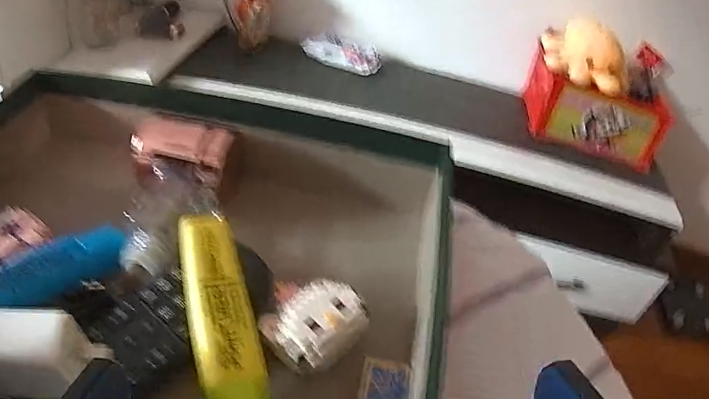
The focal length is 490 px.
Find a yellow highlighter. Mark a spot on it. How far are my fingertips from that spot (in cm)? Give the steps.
Where the fingertips would meet: pixel (332, 361), depth ≈ 12.9 cm
Yellow highlighter: pixel (230, 364), depth ≈ 18.0 cm
Ahead = object depth - fingertip depth = 18.0 - 12.9 = 5.1 cm
Right of the fingertips ≈ -3.9 cm
Down from the fingertips ≈ 1.6 cm
Distance = √(ahead² + right² + down²) = √(5.1² + (-3.9)² + 1.6²) = 6.6 cm
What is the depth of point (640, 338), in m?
1.12
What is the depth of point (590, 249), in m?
0.94
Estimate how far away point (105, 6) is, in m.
0.93
